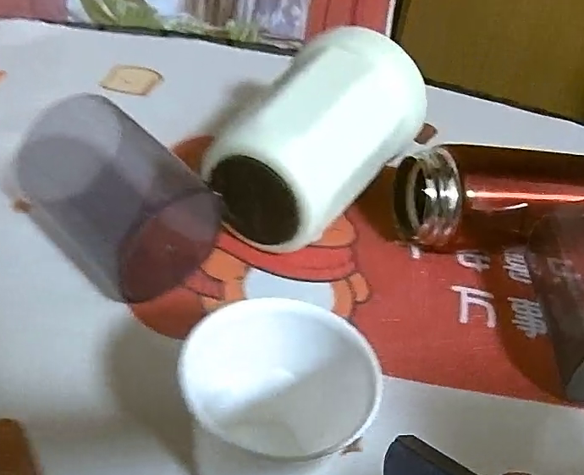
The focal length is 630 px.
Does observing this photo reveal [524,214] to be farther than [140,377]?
Yes

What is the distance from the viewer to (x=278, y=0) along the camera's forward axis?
71.0 cm

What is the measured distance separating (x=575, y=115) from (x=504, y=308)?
0.388 meters

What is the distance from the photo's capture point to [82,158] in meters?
0.284

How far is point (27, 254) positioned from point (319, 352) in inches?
6.87

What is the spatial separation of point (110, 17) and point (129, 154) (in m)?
0.492

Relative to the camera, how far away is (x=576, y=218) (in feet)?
1.105

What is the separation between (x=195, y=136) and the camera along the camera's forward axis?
42.1cm

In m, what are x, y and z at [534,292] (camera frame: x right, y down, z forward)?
(0.149, 0.030, 0.365)

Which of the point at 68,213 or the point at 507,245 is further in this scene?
the point at 507,245

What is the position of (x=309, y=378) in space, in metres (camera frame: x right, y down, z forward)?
(0.007, 0.052, 0.232)

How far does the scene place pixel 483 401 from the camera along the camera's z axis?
29.8 centimetres

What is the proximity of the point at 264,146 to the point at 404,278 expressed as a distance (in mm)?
111

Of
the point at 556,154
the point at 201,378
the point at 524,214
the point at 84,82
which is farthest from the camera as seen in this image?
the point at 84,82

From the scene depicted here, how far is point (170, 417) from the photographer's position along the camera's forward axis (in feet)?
0.850

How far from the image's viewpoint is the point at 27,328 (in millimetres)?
276

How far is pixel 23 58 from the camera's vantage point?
478mm

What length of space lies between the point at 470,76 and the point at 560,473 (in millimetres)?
539

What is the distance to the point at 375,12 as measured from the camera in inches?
29.04

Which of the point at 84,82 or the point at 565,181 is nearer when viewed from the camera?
the point at 565,181

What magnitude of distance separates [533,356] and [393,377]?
90 mm

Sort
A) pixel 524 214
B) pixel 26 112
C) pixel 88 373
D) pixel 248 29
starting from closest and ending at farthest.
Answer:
pixel 88 373, pixel 524 214, pixel 26 112, pixel 248 29

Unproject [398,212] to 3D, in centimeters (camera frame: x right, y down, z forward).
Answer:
(6.3, -1.5, 37.3)
